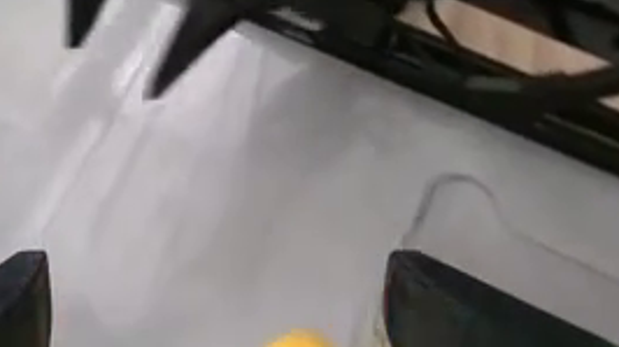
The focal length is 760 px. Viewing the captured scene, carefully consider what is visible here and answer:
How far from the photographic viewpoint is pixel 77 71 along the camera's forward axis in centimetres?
55.6

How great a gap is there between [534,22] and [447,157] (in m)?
2.211

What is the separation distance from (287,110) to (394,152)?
0.091 m

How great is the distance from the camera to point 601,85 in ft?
2.192

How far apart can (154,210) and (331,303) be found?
0.425ft

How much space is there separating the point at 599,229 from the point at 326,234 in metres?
0.241

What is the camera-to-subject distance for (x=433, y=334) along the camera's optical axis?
3.77 inches

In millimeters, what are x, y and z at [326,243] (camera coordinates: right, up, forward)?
(9, -48, 535)

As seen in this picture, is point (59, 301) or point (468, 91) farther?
point (468, 91)

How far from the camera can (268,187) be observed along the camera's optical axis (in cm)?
54.9

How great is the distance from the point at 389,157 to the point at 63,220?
0.271 m

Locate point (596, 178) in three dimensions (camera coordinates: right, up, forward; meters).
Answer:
(0.237, -0.003, 0.704)

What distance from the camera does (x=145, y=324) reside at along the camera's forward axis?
0.436 m

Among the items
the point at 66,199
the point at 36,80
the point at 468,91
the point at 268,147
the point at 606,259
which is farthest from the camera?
the point at 468,91

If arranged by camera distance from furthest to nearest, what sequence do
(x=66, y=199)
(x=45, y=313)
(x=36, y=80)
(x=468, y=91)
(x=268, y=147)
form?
(x=468, y=91)
(x=268, y=147)
(x=36, y=80)
(x=66, y=199)
(x=45, y=313)

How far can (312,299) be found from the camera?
19.57 inches

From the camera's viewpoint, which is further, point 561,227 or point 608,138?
point 608,138

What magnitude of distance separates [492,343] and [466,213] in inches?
21.10

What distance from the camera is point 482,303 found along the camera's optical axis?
9.2 centimetres

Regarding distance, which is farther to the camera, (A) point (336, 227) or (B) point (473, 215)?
(B) point (473, 215)

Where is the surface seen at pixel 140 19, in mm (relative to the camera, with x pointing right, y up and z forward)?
(-143, 131, 626)

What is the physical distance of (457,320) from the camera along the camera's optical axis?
0.090m

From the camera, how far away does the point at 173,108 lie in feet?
1.861
